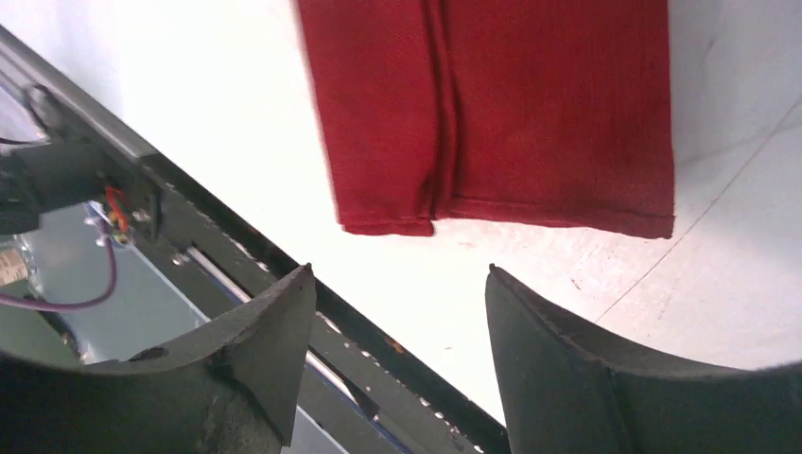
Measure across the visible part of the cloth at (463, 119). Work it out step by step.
Actual size ≈ 16.5 cm
Edges: (321, 119), (670, 119)
Size in the image = 670 − 321 = 349 px
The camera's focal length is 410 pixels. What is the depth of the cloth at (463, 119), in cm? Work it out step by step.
Distance from the camera = focal length × actual size / size in the image = 410 × 16.5 / 349 = 19.4 cm
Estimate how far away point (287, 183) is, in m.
0.284
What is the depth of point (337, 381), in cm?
33.4
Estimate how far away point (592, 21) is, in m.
0.146
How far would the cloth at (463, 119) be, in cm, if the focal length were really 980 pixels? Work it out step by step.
Distance from the camera = focal length × actual size / size in the image = 980 × 16.5 / 349 = 46.3 cm
